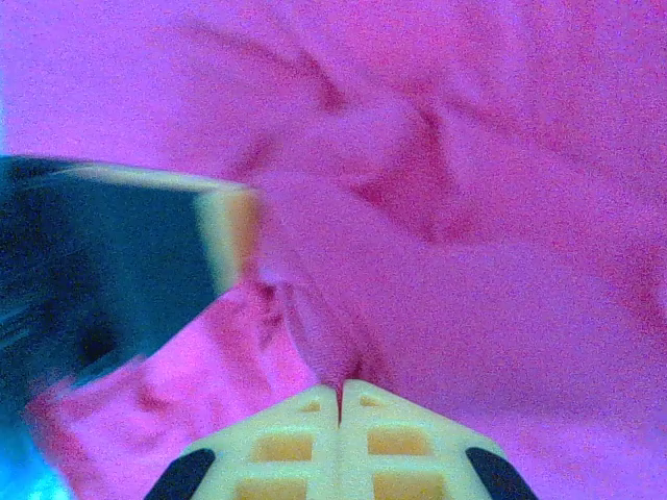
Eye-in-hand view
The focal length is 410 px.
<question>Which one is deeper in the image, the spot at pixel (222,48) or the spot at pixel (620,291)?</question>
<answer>spot at pixel (222,48)</answer>
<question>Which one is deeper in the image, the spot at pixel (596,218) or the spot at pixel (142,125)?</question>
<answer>spot at pixel (142,125)</answer>
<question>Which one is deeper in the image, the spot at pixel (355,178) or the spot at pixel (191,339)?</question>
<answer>spot at pixel (191,339)</answer>
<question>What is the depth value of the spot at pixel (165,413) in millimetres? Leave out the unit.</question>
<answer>261</answer>
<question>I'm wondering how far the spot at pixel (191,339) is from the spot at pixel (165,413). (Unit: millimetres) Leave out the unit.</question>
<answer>62</answer>
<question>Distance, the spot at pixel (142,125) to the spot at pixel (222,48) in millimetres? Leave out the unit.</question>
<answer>78</answer>
